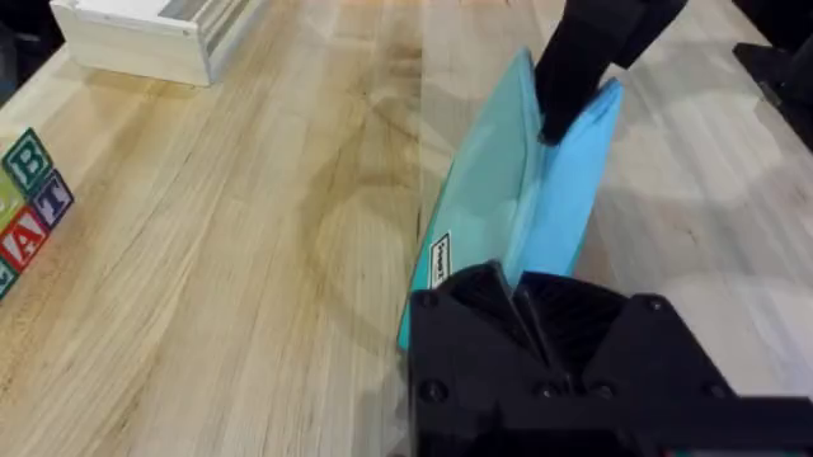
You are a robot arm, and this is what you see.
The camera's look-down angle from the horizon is 50 degrees.
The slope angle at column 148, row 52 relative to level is 90 degrees.
